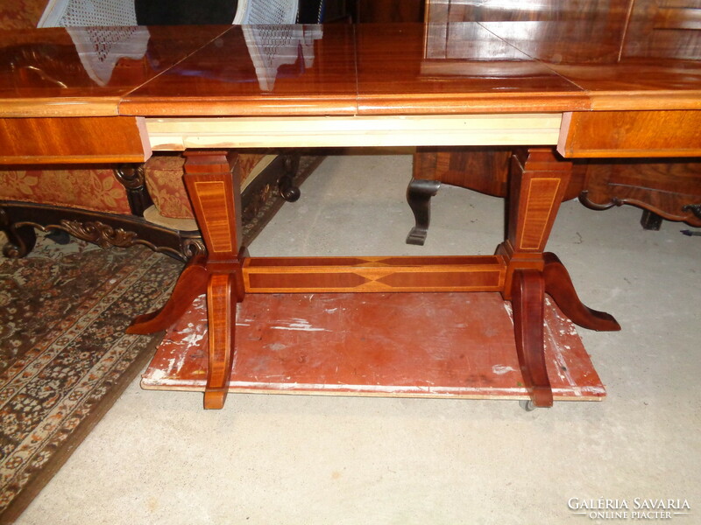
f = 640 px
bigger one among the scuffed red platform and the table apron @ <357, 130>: The scuffed red platform.
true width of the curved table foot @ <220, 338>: 0.2 ft.
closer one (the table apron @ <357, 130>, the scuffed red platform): The table apron.
